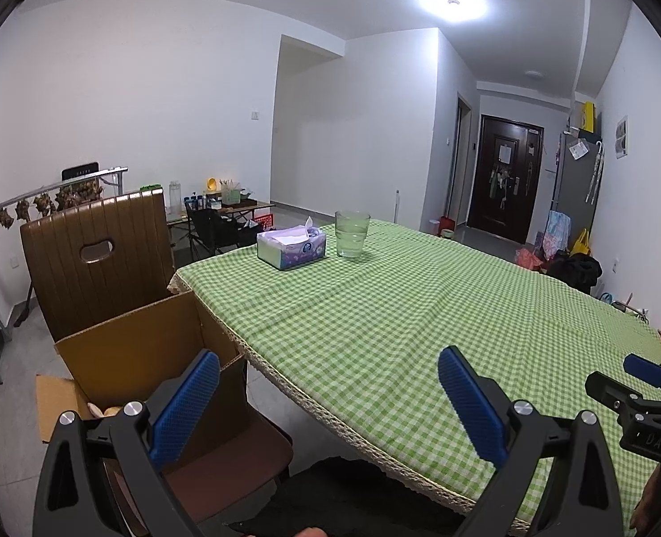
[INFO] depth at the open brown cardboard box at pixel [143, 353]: 40.6 centimetres
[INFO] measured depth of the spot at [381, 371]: 32.5 centimetres
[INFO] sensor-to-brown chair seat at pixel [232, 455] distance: 42.4 centimetres
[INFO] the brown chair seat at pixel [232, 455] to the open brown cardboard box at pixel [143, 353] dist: 26.4 centimetres
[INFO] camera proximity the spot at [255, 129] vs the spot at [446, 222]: the spot at [255, 129]
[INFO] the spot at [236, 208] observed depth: 220.9 centimetres
